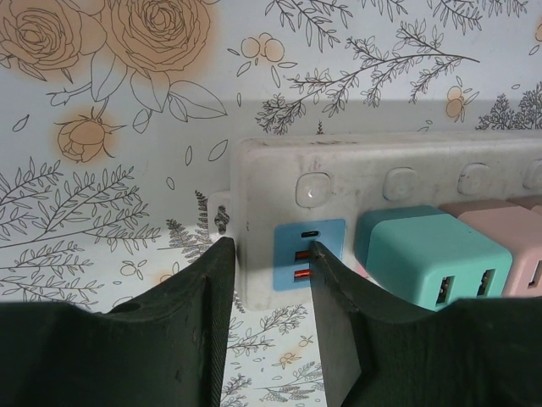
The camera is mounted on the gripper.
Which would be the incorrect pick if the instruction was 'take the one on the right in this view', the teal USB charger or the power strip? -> the power strip
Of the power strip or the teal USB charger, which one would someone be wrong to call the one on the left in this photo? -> the teal USB charger
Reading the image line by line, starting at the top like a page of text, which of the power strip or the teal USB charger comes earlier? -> the power strip
